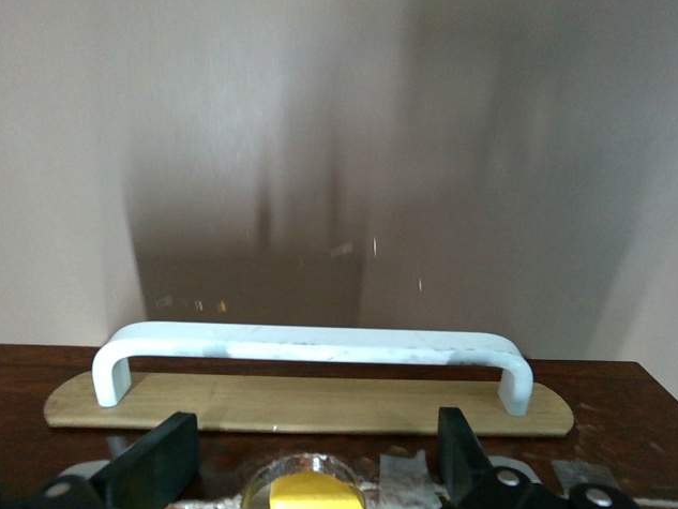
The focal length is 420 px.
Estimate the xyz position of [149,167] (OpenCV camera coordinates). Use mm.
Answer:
(-125, -57, 274)

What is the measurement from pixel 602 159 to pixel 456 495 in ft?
0.816

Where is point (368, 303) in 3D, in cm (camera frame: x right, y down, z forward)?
(2.3, 3.8, 31.9)

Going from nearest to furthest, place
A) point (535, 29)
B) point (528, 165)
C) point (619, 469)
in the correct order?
1. point (619, 469)
2. point (535, 29)
3. point (528, 165)

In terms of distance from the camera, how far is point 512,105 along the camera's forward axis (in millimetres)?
260

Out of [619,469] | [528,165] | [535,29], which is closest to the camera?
[619,469]

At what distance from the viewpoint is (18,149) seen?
26.8cm

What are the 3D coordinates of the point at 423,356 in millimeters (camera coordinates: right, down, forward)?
(33, 40, 162)

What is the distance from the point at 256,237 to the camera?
29.6 centimetres

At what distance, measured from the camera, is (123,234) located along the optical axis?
0.963 ft

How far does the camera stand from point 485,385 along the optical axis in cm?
19.7

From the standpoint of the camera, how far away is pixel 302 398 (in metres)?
0.185

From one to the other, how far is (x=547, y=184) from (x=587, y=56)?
80 mm

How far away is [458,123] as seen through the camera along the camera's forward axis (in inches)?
10.39

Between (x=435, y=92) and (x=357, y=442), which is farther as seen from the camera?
(x=435, y=92)

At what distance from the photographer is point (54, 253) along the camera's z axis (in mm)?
299

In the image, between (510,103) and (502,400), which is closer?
(502,400)

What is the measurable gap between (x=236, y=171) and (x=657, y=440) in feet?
0.873

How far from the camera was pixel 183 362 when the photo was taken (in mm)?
207

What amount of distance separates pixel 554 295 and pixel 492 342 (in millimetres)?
179

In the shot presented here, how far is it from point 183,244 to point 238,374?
13.1cm

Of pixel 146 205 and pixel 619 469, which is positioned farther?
pixel 146 205

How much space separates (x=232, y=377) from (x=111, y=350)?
5.4 cm
